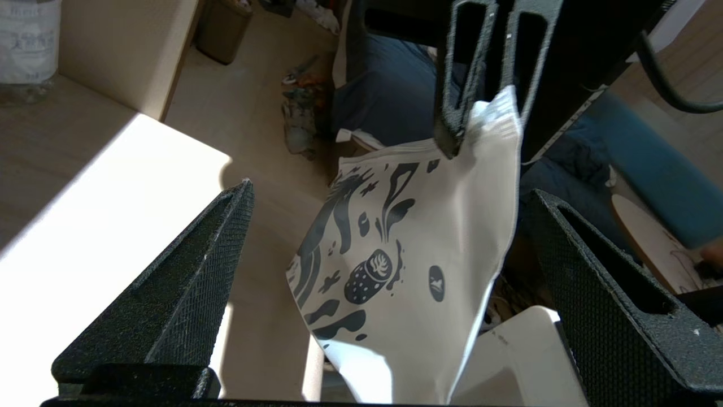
- Is pixel 303,206 nearer to the camera than pixel 674,204, or the other way round?
- pixel 303,206
- Would you say pixel 376,61 or pixel 692,138 is farther from the camera?
- pixel 692,138
- Pixel 261,154 closer than pixel 718,204? (yes/no)
- yes
- Please determine how far apart pixel 718,204 and pixel 376,61 are. Answer in m.
- 1.85 m
- Taking depth into account, what's the distance between pixel 261,154 and pixel 692,138? Answer in m.
- 2.24 m
- Camera distance of pixel 239,72? Answer in m.
- 1.77 m
- How far is pixel 239,72 to pixel 303,206? Answer in m.
- 1.67 m
